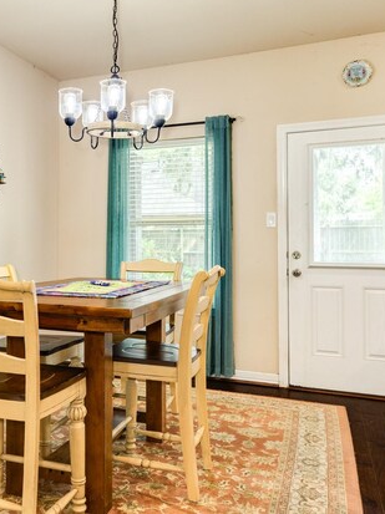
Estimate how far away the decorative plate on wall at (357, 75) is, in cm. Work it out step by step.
Endpoints: (342, 73), (373, 73)
Real span ≈ 23.0 cm
Span in pixels = 373 - 342 = 31 px
Focal length ≈ 480 px
Depth = focal length × real span / span in pixels = 480 × 23.0 / 31 = 356.1 cm
